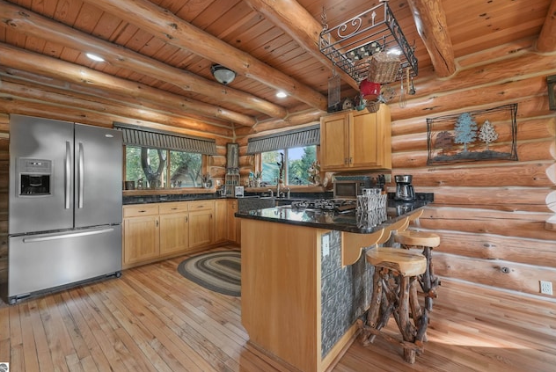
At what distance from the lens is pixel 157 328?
2115 millimetres

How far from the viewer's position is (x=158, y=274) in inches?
134

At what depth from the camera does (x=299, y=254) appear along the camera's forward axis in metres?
1.57

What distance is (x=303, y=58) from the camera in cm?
286

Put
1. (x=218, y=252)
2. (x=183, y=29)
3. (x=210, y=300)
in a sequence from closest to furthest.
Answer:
(x=183, y=29) → (x=210, y=300) → (x=218, y=252)

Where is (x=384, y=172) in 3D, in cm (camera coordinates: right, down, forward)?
(152, -19, 340)

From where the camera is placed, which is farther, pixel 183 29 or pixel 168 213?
pixel 168 213

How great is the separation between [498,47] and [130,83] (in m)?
4.57

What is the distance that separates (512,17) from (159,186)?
17.3 feet

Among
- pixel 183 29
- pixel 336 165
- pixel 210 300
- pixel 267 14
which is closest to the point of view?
pixel 267 14

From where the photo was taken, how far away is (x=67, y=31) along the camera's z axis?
2198 mm

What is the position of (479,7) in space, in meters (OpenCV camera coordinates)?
(1.70, -1.51, 2.01)

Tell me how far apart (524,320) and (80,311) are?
426cm

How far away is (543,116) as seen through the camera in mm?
2398

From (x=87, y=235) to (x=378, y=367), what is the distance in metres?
3.49

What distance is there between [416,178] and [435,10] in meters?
1.90

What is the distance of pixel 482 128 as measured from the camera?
2642 mm

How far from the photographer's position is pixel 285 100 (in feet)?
14.2

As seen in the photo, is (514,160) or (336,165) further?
(336,165)

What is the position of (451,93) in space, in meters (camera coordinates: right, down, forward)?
(2.08, -1.11, 2.86)

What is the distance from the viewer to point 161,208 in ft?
13.1

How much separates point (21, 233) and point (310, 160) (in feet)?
13.3

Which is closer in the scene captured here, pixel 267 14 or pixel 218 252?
pixel 267 14
